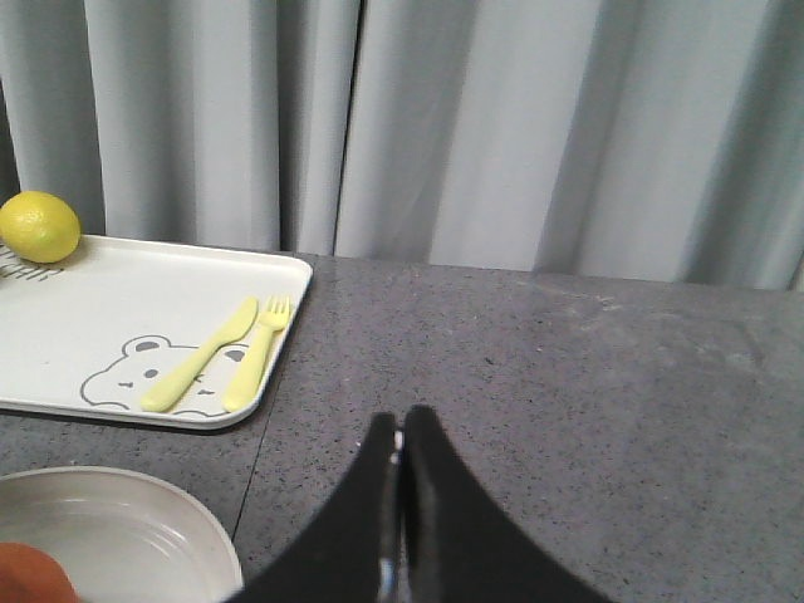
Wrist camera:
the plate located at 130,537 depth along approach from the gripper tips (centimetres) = 16.4
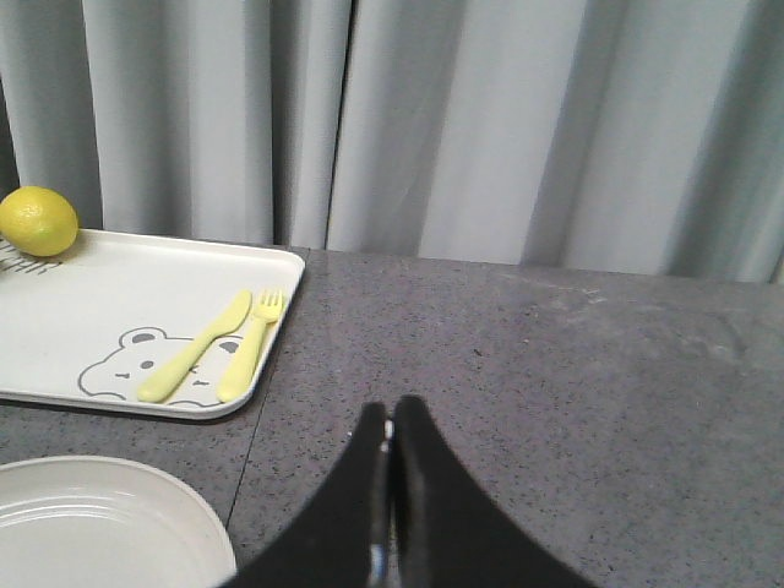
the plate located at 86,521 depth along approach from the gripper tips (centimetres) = 16.4
